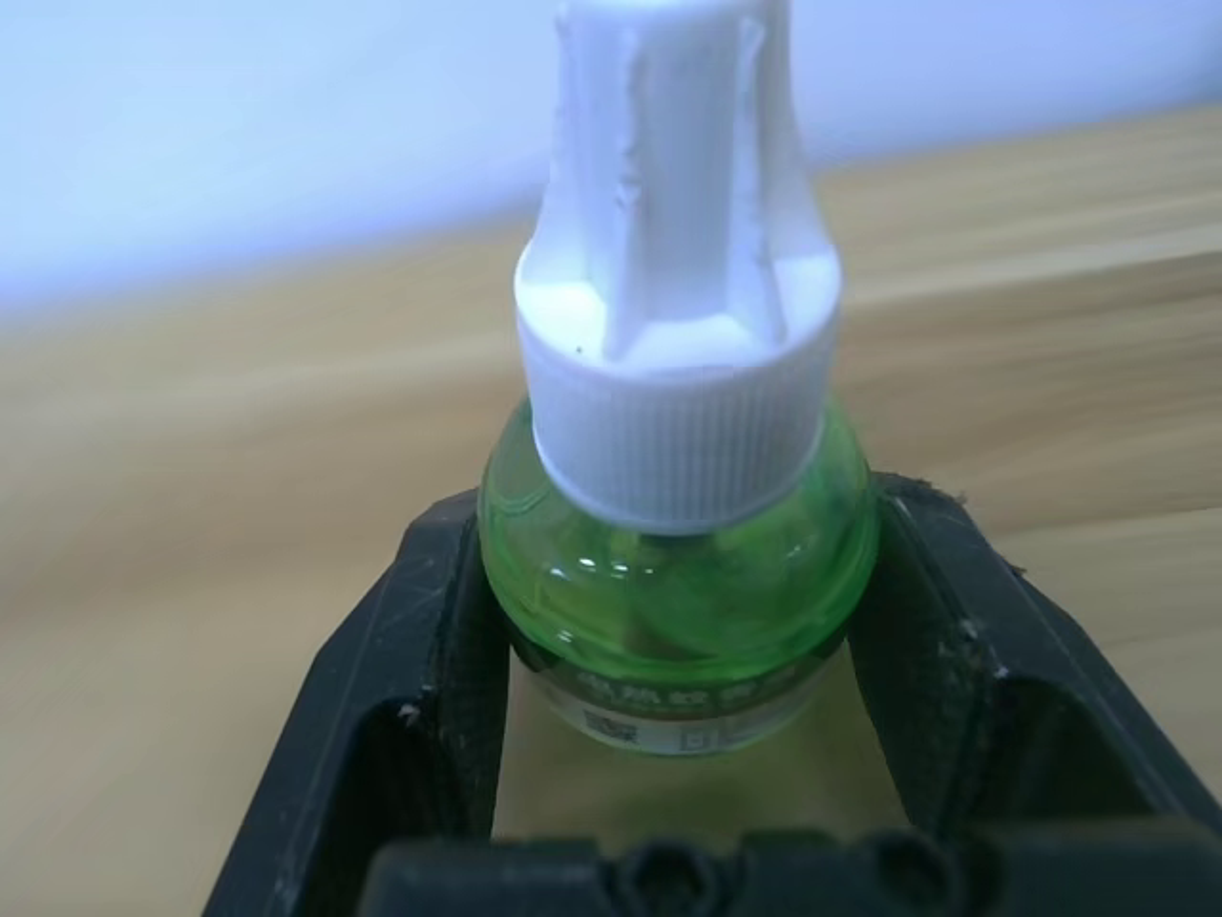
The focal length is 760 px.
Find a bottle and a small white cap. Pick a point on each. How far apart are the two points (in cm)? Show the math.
Bottle: pixel (680, 524), depth ≈ 6.2 cm
Small white cap: pixel (676, 285), depth ≈ 5.5 cm
Difference in the image plane ≈ 1.8 cm
Depth difference = 6.2 − 5.5 = 0.7 cm
Straight-line distance = √(difference in the image plane² + depth difference²) = √(1.8² + 0.7²) = 1.9 cm
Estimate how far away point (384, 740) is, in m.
0.060
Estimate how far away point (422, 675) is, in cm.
6.2
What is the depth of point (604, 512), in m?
0.063
